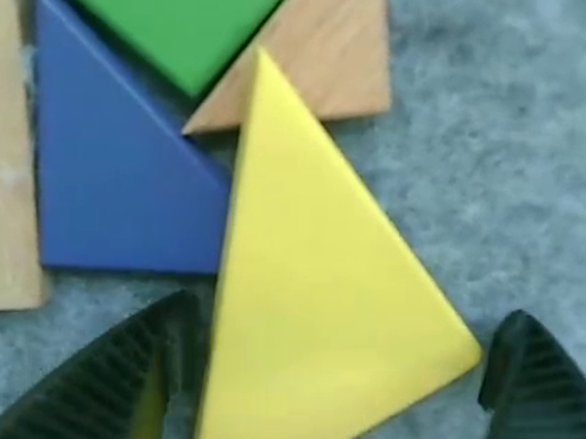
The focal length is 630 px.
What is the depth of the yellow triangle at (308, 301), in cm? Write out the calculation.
Actual size: about 4.3 cm
Opposite edges: (218, 288), (465, 325)
Size in pixels = sqrt((465 - 218)^2 + (325 - 288)^2) = 250 px
Distance from the camera = focal length * actual size / size in pixels = 630 * 4.3 / 250 = 10.8 cm
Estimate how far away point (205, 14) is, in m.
0.10
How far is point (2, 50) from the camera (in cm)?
10.8
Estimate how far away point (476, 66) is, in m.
0.11
